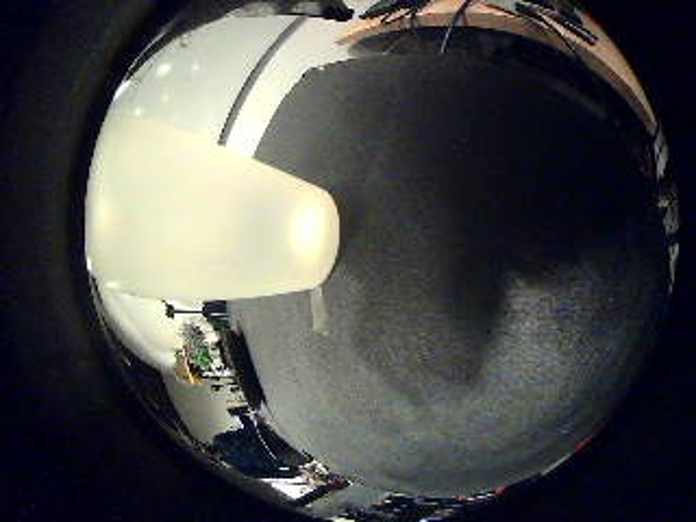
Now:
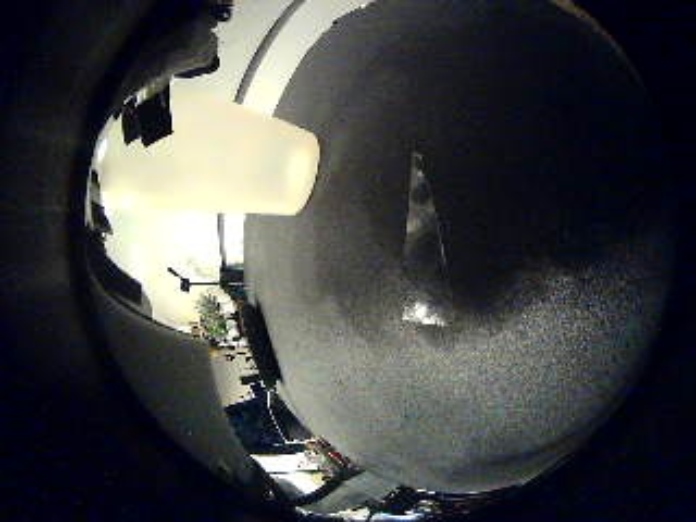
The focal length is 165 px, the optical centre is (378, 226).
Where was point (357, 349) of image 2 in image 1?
[299, 354]
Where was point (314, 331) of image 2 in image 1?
[279, 347]
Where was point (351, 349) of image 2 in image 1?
[296, 355]
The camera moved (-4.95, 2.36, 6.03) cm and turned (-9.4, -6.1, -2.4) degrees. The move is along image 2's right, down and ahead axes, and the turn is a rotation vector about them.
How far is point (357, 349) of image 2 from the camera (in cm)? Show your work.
Same point in image 1: (299, 354)
Lens distortion: too large to triangulate
Depth: about 7.4 cm
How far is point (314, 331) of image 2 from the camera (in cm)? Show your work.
Same point in image 1: (279, 347)
Lens distortion: too large to triangulate
Depth: about 10.8 cm
